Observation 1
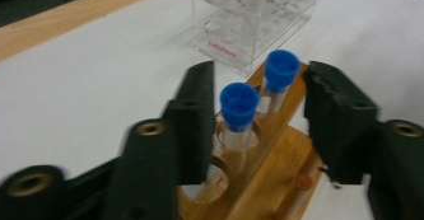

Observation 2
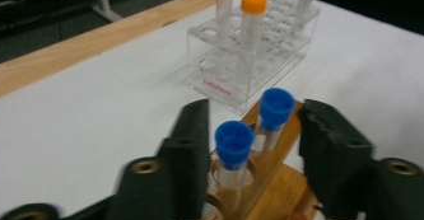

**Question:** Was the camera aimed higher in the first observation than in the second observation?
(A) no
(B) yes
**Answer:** A

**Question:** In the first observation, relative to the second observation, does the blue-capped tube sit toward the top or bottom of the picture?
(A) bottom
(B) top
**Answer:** B

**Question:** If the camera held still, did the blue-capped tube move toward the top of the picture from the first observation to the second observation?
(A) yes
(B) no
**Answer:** B

